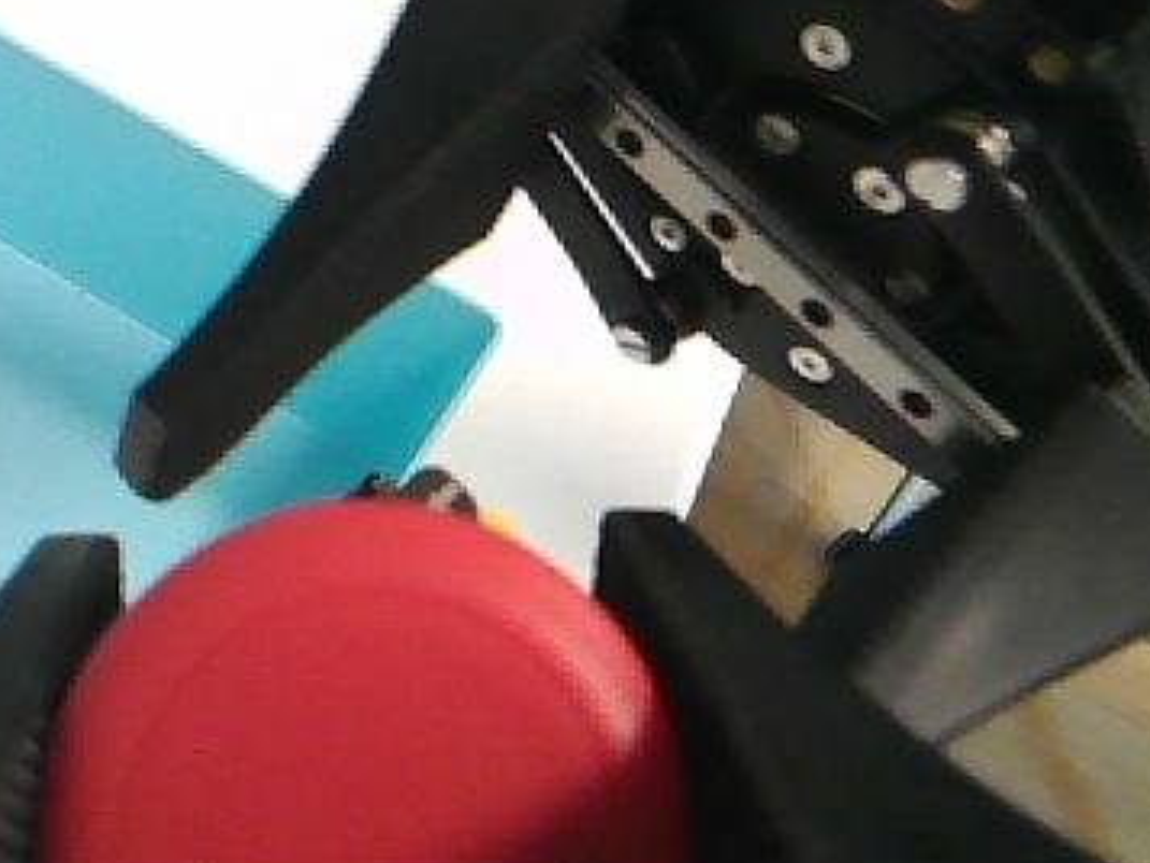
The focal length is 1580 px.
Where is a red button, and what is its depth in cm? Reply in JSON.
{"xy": [368, 800], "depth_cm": 9.0}
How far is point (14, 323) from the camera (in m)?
0.681
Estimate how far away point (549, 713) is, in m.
0.092
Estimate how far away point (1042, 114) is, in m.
0.164
